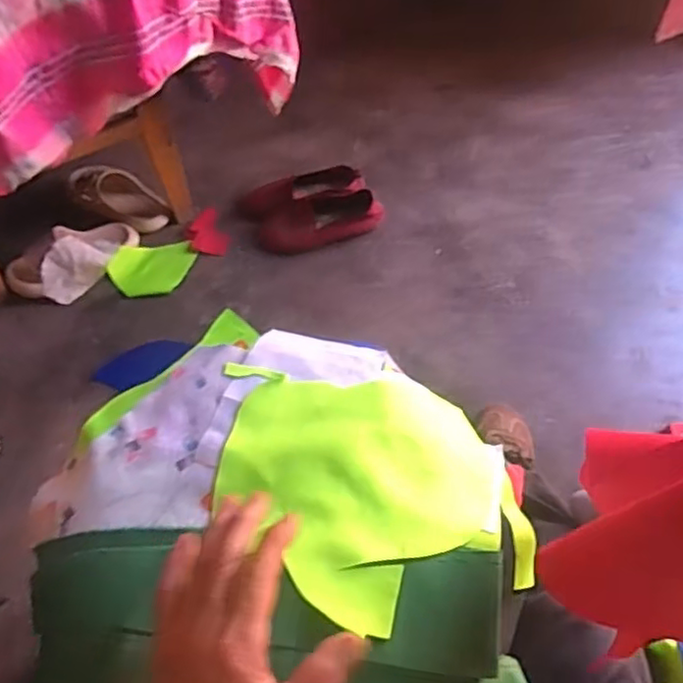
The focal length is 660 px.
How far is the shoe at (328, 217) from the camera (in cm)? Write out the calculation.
Edge pixels: (257, 239), (383, 206)
Physical span parallel to the image plane ≈ 24.5 cm
Apparent span = sqrt((383 - 257)^2 + (239 - 206)^2) = 130 px
Distance = focal length * physical span / apparent span = 660 * 24.5 / 130 = 124.4 cm
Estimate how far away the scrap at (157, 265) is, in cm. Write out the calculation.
Edge pixels: (105, 268), (196, 259)
Physical span parallel to the image plane ≈ 16.9 cm
Apparent span = sqrt((196 - 105)^2 + (268 - 259)^2) = 91 px
Distance = focal length * physical span / apparent span = 660 * 16.9 / 91 = 122.6 cm
